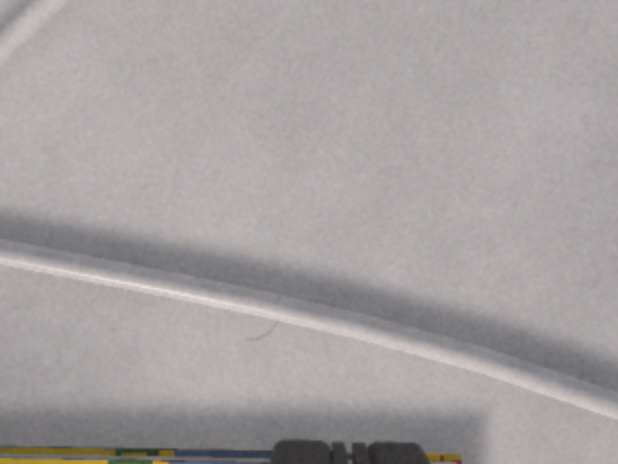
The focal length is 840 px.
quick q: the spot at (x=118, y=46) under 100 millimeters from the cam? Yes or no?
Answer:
No.
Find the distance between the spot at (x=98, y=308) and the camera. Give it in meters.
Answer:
0.235 meters.
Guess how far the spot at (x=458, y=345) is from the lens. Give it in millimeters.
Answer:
227 millimeters.
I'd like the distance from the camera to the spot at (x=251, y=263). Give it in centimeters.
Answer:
23.2 centimeters.
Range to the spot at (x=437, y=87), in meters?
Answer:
0.224 meters.
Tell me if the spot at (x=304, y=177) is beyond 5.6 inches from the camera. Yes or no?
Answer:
Yes.
